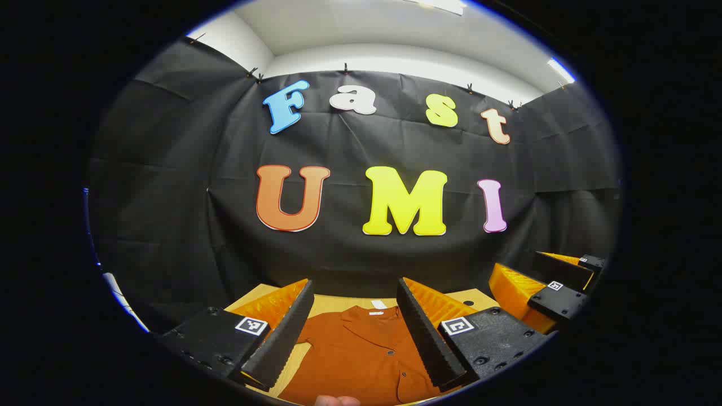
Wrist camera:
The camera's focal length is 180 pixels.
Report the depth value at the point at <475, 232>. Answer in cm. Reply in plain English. Along the camera's viewing axis, the point at <475, 232> is 69.4 cm out.
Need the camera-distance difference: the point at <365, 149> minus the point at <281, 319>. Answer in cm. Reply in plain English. How much farther the point at <365, 149> is than the point at <281, 319> from the camera: 64.9 cm.
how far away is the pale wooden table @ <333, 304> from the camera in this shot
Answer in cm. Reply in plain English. The pale wooden table @ <333, 304> lies at roughly 65.3 cm from the camera.
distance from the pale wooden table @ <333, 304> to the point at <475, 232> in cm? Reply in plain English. The point at <475, 232> lies at a distance from the pale wooden table @ <333, 304> of about 72.7 cm.
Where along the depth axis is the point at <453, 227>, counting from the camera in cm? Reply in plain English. Seen from the camera, the point at <453, 227> lies at a depth of 69.7 cm.
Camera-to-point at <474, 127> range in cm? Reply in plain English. The distance from the camera to the point at <474, 127> is 74.4 cm.
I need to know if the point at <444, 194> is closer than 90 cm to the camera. Yes.
